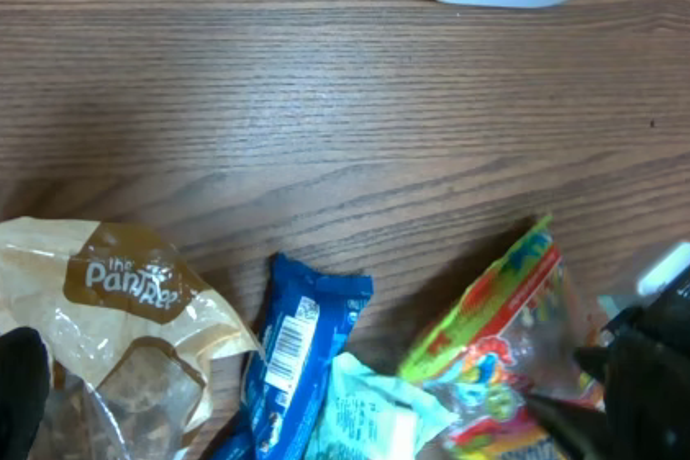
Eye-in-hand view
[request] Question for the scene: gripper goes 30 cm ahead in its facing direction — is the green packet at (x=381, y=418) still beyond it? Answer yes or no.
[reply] no
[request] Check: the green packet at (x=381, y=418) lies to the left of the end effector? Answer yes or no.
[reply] no
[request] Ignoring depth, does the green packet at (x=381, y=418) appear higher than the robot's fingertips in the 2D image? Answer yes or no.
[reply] no
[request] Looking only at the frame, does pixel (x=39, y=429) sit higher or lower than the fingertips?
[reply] lower
